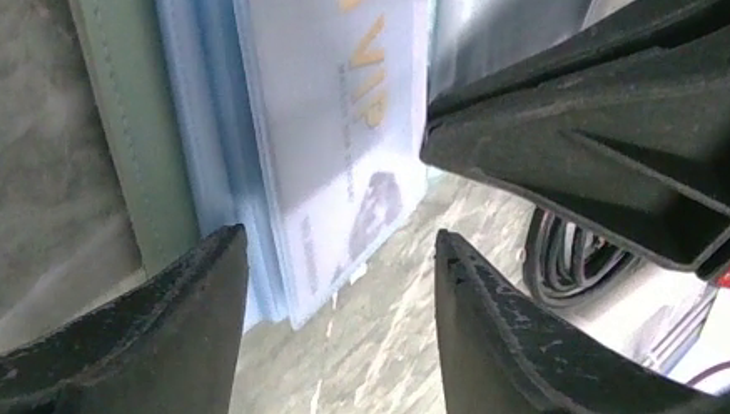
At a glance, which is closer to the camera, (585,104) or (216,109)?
(216,109)

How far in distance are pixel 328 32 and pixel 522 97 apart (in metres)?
0.059

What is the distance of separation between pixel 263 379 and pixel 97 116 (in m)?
0.101

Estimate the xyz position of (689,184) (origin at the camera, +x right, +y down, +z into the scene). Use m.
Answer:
(0.082, -0.006, 0.181)

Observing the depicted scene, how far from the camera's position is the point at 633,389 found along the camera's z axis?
72 millimetres

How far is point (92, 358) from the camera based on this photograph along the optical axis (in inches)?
3.26

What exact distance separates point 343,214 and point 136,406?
0.307 feet

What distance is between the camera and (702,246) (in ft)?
0.626

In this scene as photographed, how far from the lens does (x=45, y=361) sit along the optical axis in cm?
8.2

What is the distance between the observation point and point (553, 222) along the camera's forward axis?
306 mm

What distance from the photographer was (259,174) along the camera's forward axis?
145 mm

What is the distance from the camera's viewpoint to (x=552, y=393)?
69mm

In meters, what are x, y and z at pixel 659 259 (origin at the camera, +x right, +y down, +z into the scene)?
(0.079, 0.014, 0.195)

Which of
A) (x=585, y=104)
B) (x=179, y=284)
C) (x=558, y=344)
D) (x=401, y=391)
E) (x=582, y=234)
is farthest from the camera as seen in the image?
(x=582, y=234)

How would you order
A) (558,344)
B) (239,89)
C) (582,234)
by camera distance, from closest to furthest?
(558,344) < (239,89) < (582,234)

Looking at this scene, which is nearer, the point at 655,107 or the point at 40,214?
the point at 40,214

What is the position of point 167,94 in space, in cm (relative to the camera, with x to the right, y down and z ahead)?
(-3.7, -2.1, 13.3)

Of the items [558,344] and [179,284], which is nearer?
[558,344]

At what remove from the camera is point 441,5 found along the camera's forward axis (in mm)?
171

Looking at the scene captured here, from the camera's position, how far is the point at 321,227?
6.51 inches

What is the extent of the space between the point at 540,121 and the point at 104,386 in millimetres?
132

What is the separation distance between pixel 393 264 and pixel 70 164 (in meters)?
0.121

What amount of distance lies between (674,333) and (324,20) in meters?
0.639
